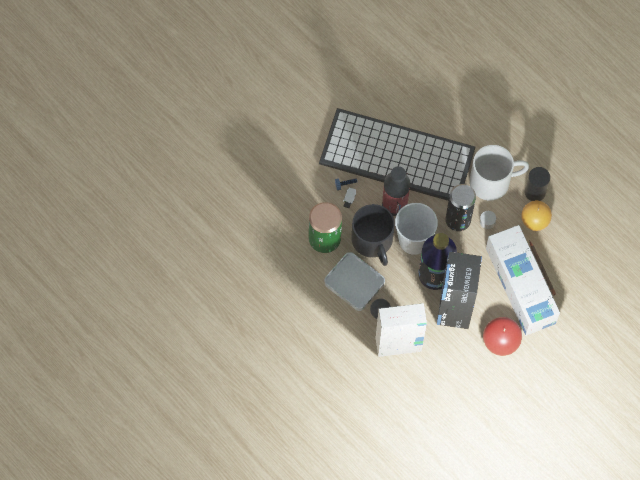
I'm curious how wide the can at x=325, y=227 is. Measure in m. Format: JSON
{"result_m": 0.06}
How much distance separates the camera from the cap at x=488, y=219? Measure in m. Format: JSON
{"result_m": 4.14}
Depth of the can at x=325, y=227 from the viewer? Measure in m. Format: JSON
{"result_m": 4.02}
